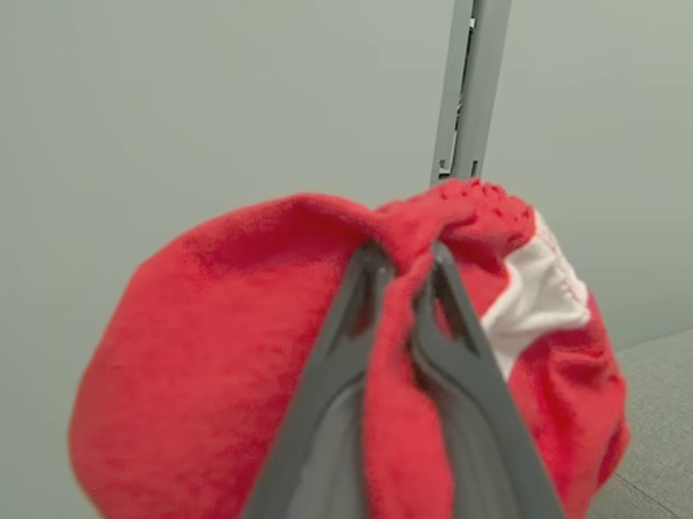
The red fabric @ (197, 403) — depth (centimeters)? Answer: 9.5cm
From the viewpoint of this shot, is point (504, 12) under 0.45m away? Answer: nope
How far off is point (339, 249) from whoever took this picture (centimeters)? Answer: 10.1cm
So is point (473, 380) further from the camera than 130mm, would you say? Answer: nope
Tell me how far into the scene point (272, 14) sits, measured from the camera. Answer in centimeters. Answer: 59.0cm
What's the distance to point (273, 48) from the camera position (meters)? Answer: 0.603m
